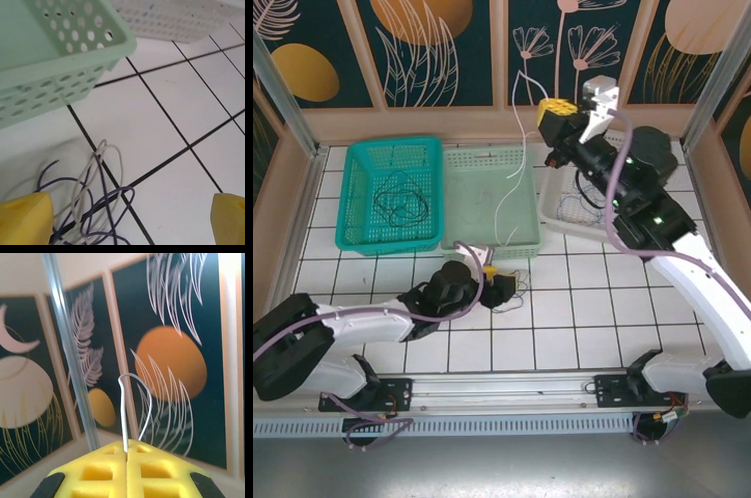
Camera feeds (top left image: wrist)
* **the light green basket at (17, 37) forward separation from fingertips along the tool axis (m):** 0.180
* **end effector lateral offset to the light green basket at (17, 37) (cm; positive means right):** -10.7
